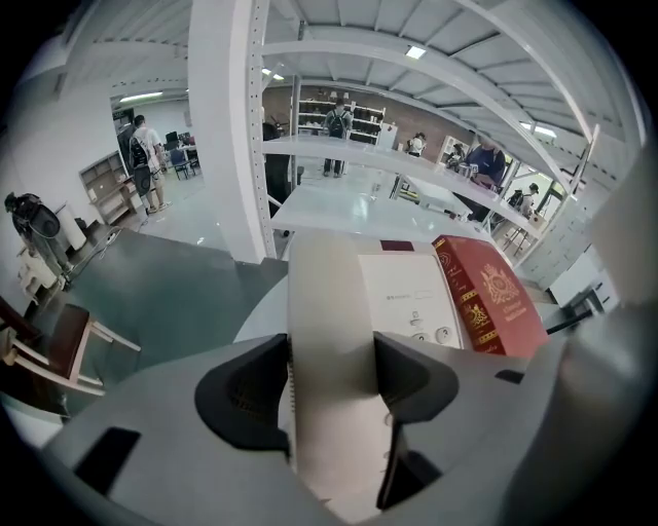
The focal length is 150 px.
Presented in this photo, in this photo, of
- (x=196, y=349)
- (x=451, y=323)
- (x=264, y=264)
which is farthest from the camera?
(x=264, y=264)

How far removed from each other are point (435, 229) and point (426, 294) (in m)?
1.151

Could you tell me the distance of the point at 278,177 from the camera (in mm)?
1296

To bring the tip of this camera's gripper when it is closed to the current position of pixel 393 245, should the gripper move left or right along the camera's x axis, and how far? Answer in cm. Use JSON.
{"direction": "right", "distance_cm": 5.9}

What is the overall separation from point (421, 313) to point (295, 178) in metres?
1.379

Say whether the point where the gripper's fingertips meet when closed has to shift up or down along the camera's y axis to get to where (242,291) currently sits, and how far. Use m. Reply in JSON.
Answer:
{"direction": "down", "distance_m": 0.137}

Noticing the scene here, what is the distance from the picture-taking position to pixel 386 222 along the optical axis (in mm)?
976

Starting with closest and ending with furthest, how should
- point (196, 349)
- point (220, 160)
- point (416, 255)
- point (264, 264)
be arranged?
point (416, 255) → point (220, 160) → point (196, 349) → point (264, 264)

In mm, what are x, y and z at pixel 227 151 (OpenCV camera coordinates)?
(-411, -450, 498)

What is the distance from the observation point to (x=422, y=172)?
1.910 ft

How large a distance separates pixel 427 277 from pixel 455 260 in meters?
0.107

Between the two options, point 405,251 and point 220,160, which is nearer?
point 405,251

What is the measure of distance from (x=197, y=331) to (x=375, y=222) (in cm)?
123.9

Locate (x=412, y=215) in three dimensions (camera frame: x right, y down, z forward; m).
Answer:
(0.669, -0.354, 1.104)

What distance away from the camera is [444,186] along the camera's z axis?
0.591 metres

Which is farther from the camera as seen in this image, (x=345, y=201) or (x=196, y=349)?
(x=345, y=201)

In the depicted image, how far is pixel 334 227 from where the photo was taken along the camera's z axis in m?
0.883

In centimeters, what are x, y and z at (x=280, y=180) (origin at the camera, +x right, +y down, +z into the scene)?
(-43.7, -74.4, 131.7)

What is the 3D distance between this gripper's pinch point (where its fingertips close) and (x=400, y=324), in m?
0.052

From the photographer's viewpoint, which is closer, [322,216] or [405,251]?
[405,251]

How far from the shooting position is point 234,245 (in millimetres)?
915

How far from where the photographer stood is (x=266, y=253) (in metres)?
1.115

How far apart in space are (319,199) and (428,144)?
568.3cm

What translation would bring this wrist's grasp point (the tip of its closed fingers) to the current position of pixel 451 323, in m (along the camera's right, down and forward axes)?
(0.108, 0.005, 0.007)

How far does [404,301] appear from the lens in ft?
0.408

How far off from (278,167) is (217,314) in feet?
4.129

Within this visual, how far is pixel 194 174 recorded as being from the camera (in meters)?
3.526
